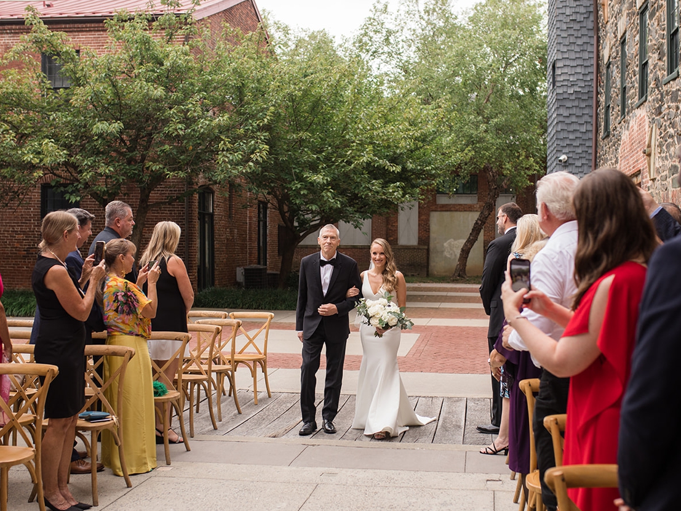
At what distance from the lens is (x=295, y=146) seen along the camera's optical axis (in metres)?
20.0

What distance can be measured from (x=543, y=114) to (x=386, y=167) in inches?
433

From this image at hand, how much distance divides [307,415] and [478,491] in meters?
2.33

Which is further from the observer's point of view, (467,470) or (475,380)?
(475,380)

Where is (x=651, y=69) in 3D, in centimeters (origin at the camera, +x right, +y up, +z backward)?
(507, 303, -1118)

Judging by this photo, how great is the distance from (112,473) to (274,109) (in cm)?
1372

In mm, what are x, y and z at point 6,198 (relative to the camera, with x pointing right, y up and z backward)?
(-9720, 1657, -20921)

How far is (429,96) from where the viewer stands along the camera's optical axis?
29.2 meters

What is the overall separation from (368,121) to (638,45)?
9.58 meters

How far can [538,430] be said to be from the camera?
3.73 metres

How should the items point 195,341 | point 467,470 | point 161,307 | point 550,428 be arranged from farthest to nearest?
1. point 195,341
2. point 161,307
3. point 467,470
4. point 550,428

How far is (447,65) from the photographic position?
2841cm

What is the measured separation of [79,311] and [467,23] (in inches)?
1148

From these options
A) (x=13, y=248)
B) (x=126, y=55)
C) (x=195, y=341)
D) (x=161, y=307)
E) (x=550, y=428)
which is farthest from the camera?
(x=13, y=248)

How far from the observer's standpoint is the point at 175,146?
1808 cm

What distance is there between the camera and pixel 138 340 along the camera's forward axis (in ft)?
19.0

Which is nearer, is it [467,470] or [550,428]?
[550,428]

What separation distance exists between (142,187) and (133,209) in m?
2.68

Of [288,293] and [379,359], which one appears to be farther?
[288,293]

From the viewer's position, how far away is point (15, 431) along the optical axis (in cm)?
585

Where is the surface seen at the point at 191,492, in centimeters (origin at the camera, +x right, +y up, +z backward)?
(-109, -172, -513)

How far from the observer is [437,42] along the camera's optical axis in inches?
1232

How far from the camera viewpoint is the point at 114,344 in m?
5.71
